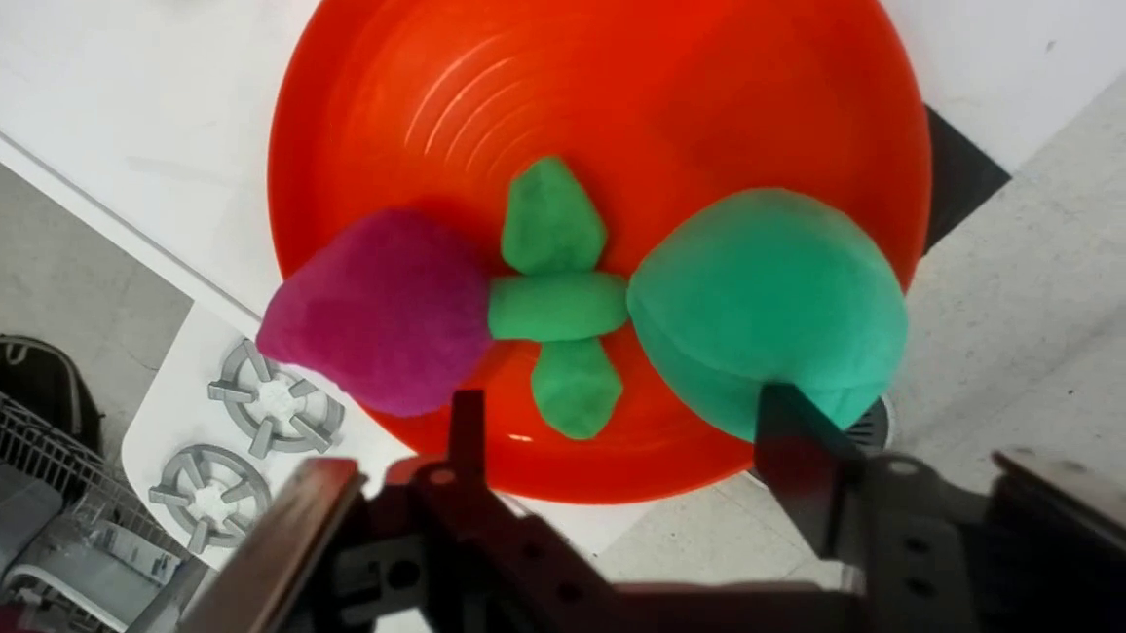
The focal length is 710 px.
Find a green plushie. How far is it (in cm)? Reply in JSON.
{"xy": [771, 301], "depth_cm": 15.8}
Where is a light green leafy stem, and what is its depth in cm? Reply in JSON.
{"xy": [557, 306], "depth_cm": 20.8}
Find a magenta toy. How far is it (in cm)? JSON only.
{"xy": [392, 312], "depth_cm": 19.6}
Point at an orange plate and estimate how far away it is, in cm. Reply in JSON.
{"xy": [658, 97], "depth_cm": 19.9}
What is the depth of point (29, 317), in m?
1.31
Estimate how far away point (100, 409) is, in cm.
136.4
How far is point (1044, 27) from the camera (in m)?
0.18
